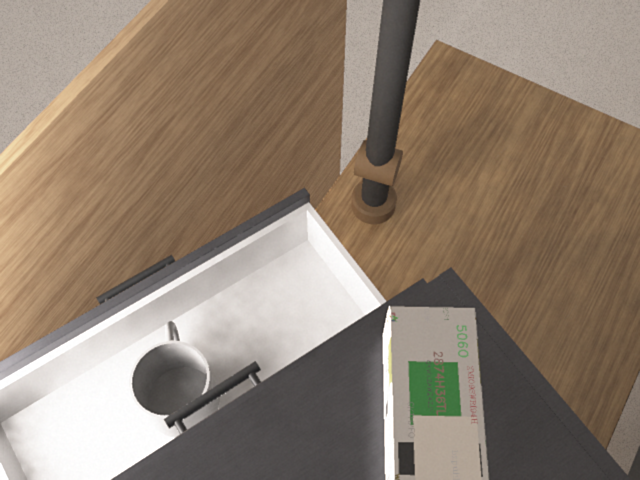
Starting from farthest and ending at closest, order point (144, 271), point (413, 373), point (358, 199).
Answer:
point (358, 199) → point (144, 271) → point (413, 373)

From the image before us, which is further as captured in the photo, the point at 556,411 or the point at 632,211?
the point at 632,211

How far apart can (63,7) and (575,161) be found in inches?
77.41

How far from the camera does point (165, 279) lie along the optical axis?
85.3cm

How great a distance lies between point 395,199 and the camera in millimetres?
1258

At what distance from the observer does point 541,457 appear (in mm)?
625

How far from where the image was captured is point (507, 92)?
140.7 cm

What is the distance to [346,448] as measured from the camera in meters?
0.629

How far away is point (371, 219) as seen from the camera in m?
1.254

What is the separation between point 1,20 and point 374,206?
1.910 meters

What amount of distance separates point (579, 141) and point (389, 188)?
1.230 feet

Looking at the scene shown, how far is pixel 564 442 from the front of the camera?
0.631 m

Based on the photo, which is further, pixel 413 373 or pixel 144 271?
pixel 144 271

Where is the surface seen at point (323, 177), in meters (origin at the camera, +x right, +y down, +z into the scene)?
(0.009, -0.166, 1.986)

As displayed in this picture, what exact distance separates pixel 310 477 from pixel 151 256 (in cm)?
75.8

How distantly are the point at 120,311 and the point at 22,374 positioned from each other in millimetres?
123

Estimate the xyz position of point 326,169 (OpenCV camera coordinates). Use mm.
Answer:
(17, -187, 1975)

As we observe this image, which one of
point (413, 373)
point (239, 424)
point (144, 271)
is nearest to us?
point (413, 373)

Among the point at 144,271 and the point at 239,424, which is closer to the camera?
the point at 239,424

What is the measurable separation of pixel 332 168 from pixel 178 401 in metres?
1.225

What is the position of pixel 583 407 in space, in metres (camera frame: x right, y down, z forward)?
(0.397, 0.252, 1.124)

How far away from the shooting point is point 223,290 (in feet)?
3.102

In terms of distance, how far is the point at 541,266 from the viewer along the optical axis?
1.235 m
